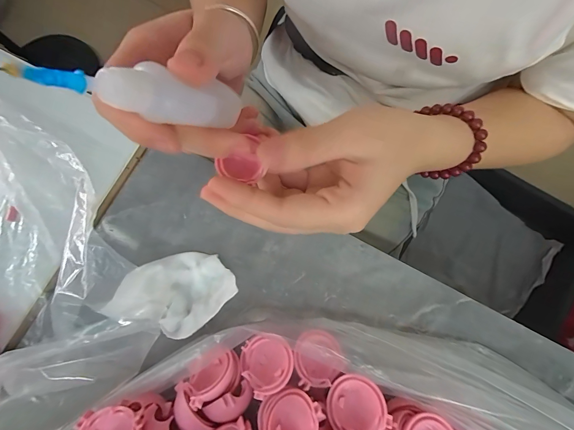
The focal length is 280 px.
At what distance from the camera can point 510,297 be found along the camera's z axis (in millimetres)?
762

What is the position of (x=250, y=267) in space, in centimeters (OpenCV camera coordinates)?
(-2.5, 3.5, 19.0)

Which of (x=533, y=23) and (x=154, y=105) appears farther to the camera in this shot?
(x=533, y=23)

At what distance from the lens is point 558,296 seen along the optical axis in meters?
0.696

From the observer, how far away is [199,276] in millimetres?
183

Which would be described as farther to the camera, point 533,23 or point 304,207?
point 533,23

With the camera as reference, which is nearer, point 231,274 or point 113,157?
point 231,274

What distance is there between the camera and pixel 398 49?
224mm

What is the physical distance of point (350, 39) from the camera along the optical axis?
0.241 m

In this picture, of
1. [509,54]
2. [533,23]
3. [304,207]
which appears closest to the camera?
[304,207]

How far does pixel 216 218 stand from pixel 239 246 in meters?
0.027

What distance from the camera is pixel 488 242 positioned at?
800 millimetres

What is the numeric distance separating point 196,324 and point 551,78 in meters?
0.308

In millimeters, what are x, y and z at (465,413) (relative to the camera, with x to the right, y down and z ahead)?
(92, 103, 145)

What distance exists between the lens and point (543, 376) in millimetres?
171

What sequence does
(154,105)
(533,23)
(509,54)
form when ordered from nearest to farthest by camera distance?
(154,105)
(533,23)
(509,54)

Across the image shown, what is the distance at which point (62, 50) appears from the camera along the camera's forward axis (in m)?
1.081

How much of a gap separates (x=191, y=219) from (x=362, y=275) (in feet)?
0.413

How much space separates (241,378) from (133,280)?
0.088 meters

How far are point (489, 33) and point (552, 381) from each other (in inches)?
8.76

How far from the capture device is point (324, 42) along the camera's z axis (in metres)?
0.265

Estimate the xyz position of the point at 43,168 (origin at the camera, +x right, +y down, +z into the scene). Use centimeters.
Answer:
(-17.7, -3.4, 20.4)

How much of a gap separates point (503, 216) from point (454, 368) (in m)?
0.836
